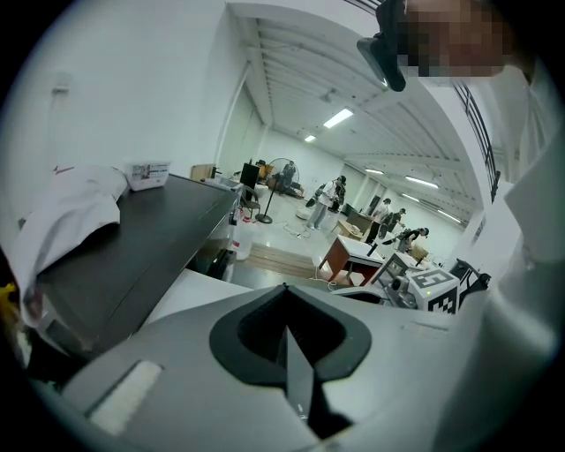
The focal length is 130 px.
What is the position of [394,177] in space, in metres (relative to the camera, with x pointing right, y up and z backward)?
(4.124, 1.721, -4.032)

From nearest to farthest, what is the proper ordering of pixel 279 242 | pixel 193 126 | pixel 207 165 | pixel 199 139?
pixel 193 126 < pixel 199 139 < pixel 207 165 < pixel 279 242

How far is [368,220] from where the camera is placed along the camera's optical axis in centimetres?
401.9

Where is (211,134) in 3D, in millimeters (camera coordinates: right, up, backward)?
(-941, 1142, -1415)

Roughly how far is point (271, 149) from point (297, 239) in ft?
12.476

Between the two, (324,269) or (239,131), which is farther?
(239,131)

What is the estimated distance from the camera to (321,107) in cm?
237.6

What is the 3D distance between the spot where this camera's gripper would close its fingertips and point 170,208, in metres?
0.353

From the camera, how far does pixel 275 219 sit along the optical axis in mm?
3271

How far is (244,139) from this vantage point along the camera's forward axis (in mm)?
3171

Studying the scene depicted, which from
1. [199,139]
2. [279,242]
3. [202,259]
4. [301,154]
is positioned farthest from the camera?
[301,154]

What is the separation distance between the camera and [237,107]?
2034 millimetres

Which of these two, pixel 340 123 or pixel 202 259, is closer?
pixel 202 259

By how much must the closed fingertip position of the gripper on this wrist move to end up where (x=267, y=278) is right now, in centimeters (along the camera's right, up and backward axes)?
(-18.5, -52.3, -119.8)

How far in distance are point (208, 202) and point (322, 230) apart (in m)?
3.506

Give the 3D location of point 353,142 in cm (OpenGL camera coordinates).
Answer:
(218.1, 253.0, -355.7)

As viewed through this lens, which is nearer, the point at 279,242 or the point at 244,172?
the point at 279,242

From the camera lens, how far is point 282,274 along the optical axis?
145.7 centimetres

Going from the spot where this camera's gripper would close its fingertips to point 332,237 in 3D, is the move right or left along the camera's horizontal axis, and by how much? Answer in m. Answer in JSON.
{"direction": "right", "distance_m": 1.280}

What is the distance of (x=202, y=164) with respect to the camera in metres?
1.484

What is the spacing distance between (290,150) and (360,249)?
4462 millimetres

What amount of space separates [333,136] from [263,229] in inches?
148.17

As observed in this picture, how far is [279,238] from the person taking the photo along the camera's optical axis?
2.494 m

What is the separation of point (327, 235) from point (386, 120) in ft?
9.549

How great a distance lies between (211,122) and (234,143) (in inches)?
61.33

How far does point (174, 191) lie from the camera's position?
0.364m

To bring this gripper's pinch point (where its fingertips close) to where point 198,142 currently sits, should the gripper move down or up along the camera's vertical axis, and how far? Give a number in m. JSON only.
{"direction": "up", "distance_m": 0.964}
